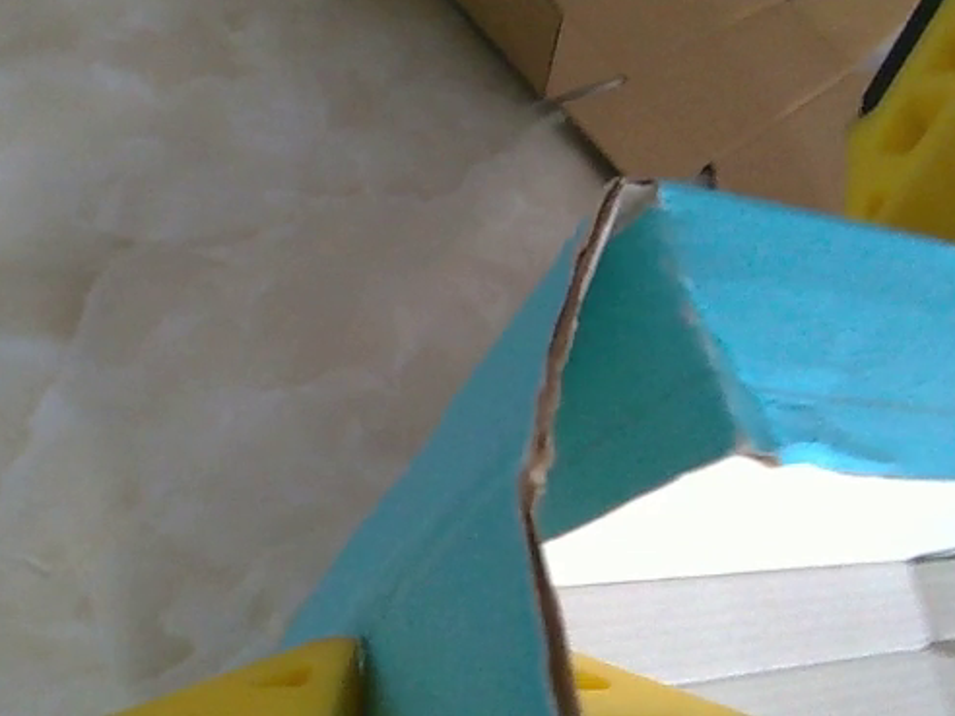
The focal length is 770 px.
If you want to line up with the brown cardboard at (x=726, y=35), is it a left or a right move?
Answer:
right
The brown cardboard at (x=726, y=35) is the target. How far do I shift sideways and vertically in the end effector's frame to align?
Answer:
right by 0.130 m, then up by 0.070 m
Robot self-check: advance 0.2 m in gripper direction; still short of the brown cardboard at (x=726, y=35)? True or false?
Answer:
true
